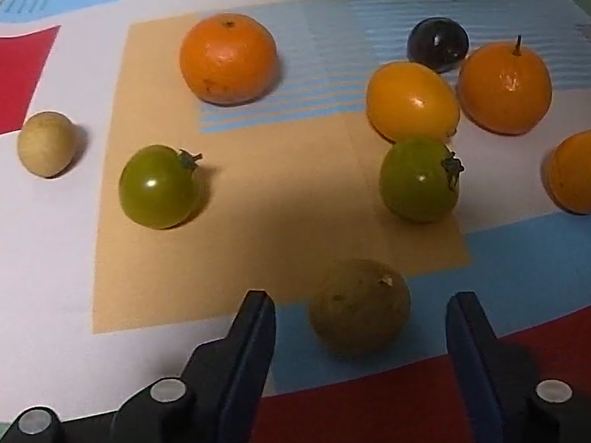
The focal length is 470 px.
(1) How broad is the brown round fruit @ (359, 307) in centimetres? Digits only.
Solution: 2.4
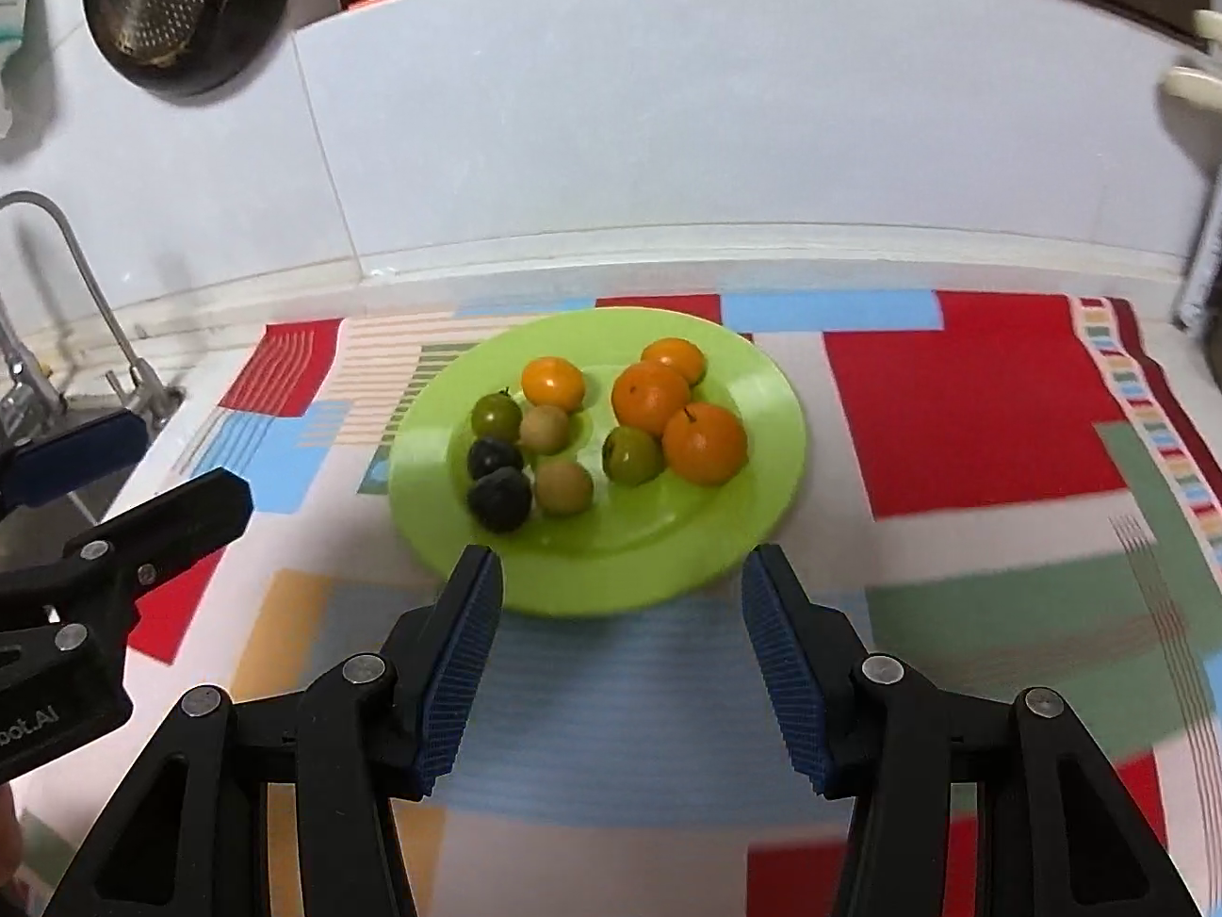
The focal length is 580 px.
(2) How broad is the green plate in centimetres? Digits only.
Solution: 21.2
